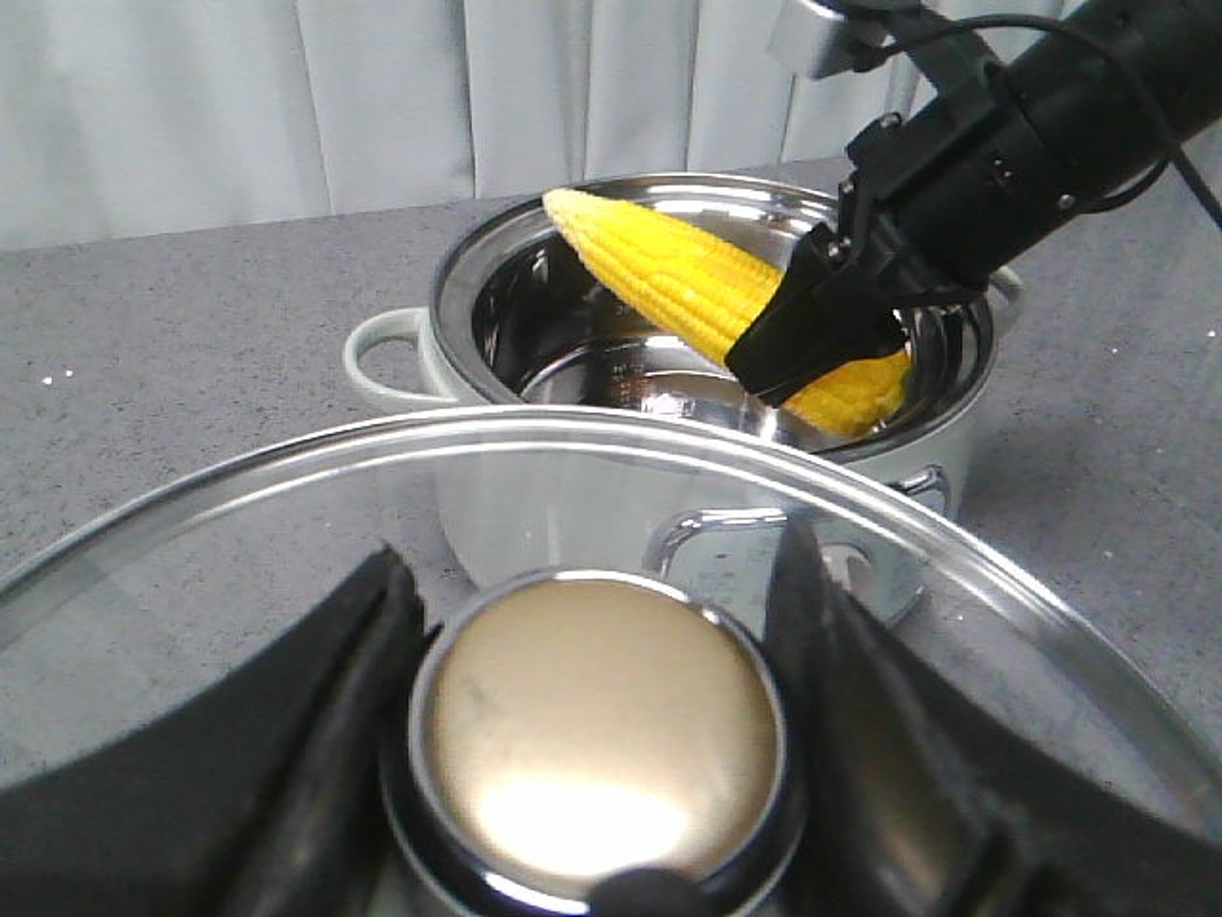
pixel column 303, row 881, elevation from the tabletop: 25.7 centimeters
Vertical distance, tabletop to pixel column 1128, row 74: 24.9 centimeters
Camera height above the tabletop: 33.6 centimeters
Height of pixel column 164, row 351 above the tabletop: 0.0 centimeters
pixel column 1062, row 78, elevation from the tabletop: 24.3 centimeters
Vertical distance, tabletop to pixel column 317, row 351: 0.0 centimeters
